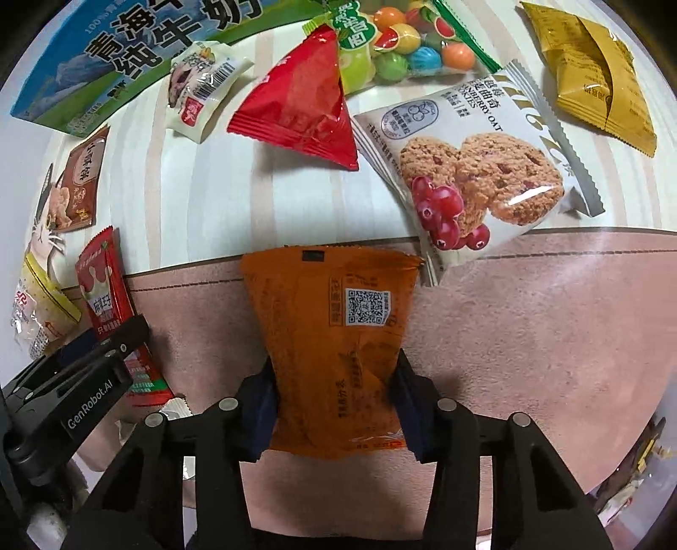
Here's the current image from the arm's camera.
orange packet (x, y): (334,339)
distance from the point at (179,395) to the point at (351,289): 13 cm
